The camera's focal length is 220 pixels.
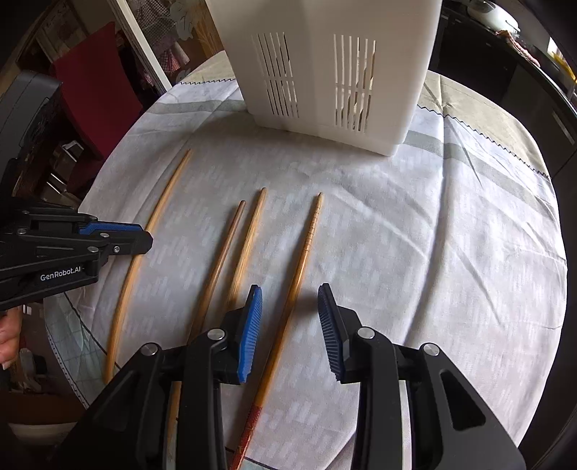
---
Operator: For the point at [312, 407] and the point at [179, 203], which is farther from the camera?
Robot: point at [179, 203]
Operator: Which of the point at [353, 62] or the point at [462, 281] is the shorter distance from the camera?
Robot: point at [353, 62]
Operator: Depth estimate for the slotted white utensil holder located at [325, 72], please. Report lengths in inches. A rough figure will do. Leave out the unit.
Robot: 4
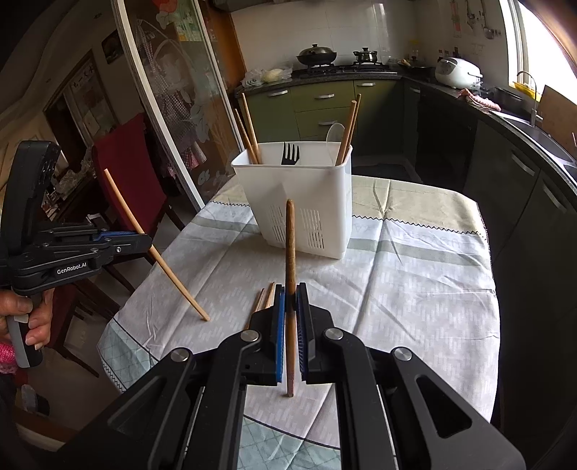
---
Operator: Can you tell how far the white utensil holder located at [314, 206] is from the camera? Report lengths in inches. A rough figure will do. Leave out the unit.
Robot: 10
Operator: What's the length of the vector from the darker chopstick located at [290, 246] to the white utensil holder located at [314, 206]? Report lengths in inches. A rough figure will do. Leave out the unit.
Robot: 5
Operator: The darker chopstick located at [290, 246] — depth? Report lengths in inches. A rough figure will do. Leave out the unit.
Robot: 6
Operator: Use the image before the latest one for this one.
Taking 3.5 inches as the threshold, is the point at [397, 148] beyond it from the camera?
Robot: yes
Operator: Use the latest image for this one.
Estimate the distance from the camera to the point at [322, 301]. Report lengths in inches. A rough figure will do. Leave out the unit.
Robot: 11
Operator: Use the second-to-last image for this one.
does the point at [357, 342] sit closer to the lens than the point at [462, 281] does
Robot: yes
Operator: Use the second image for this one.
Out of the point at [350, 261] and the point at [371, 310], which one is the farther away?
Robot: point at [350, 261]
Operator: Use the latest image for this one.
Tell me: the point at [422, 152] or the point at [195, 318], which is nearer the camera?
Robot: point at [195, 318]
